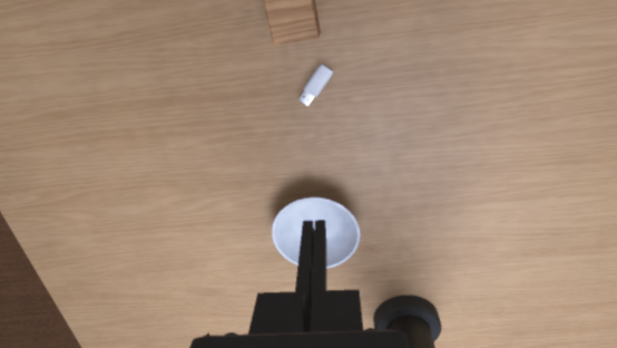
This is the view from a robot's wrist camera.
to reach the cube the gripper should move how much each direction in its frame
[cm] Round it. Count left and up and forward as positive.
[2, 8, 19]

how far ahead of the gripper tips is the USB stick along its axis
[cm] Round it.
22

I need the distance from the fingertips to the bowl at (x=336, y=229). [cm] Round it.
29

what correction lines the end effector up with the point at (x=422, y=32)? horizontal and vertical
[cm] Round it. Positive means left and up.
[-10, 6]

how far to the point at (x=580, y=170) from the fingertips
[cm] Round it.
37

